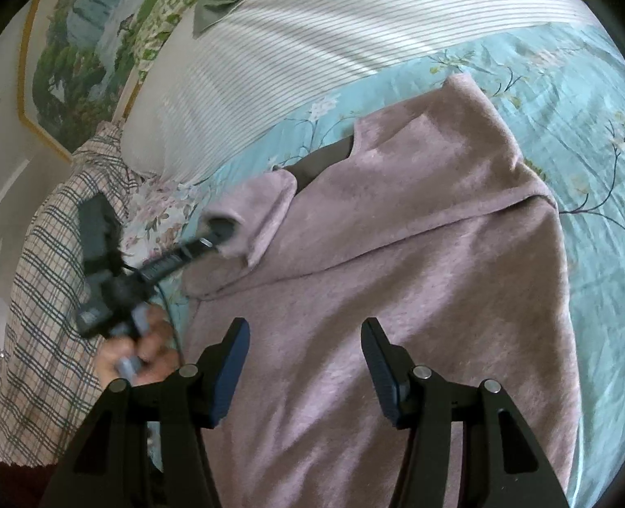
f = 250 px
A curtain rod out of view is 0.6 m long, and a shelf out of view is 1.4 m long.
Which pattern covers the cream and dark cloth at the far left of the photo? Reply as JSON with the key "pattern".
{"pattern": "plaid"}

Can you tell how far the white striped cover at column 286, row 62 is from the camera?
36.7 cm

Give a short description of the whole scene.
A soft pink fabric item lies partly folded on a bed with light blue bedding and other covers around it. On the left, a person's hand holds a black device near the fabric. Part of a framed landscape picture shows at the top left.

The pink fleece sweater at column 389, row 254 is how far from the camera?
18.8 cm

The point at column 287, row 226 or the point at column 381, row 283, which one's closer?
the point at column 381, row 283

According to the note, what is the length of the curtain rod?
0.6 m

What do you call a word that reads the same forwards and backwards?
A palindrome

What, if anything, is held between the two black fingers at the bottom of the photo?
Nothing is held between them; they are open.

